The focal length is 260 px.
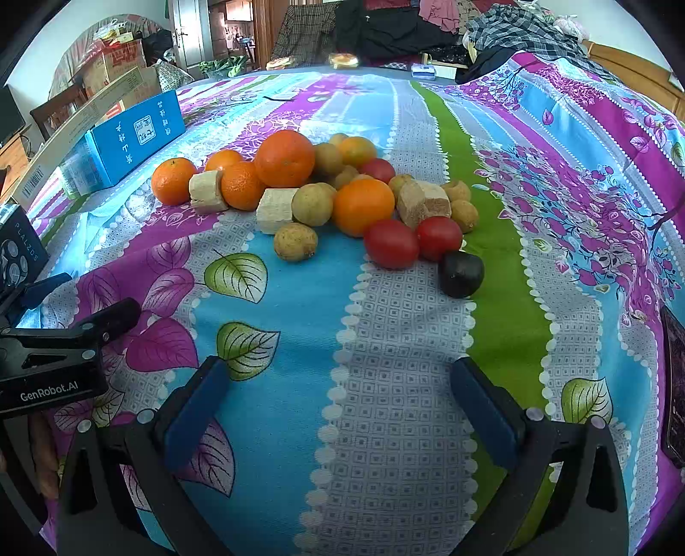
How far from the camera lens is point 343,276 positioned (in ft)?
0.457

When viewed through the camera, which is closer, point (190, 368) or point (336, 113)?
point (190, 368)

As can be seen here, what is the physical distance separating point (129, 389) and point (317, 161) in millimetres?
178

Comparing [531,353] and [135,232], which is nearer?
[531,353]

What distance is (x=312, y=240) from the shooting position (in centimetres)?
14.3

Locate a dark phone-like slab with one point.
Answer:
[674,385]

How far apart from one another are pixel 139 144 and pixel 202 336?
1.042 feet

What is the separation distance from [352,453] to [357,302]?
0.069 metres

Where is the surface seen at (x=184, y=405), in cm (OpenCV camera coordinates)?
(-4.9, 3.8, 6.5)

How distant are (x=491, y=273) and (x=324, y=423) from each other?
0.123 meters

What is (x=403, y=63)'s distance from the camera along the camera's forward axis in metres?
1.030

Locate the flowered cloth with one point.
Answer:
(385,385)

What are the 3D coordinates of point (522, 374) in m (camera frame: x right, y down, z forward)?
(0.084, 0.042, 0.097)

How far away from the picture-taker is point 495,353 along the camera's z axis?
4.08 inches

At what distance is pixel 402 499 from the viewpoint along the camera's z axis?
6.8cm

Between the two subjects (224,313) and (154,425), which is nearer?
(154,425)

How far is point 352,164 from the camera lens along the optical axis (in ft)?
0.645

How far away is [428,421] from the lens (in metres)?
0.088

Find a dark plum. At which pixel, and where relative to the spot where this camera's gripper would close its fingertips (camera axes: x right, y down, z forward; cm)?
[461, 274], offset (5.8, -4.2, -0.8)

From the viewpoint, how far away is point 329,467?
3.02 inches
